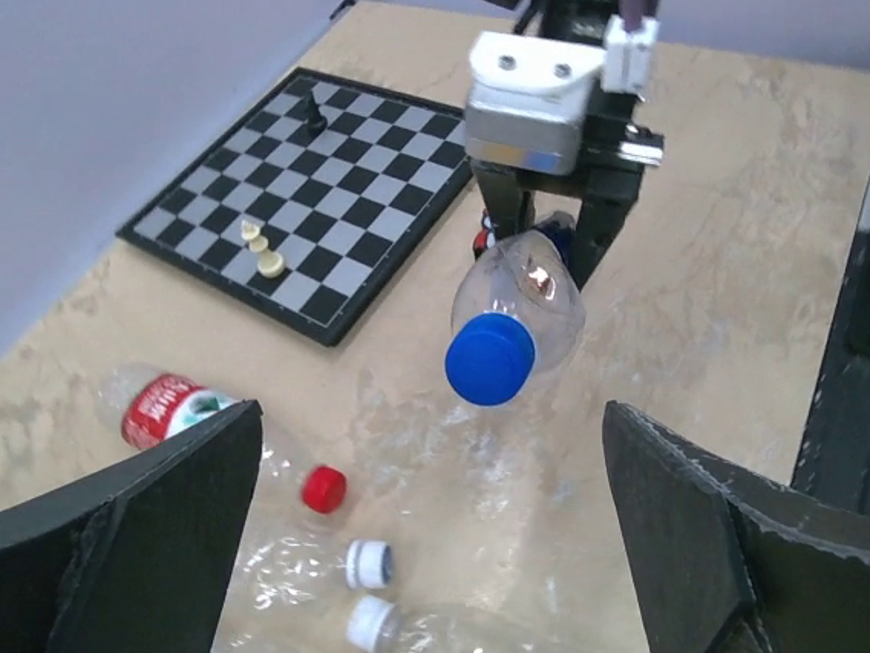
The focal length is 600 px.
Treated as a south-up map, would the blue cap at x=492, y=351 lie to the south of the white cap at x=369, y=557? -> Yes.
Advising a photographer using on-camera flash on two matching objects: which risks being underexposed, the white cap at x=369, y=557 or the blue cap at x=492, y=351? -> The white cap.
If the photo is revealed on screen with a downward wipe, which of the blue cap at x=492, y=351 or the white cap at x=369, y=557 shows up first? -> The blue cap.
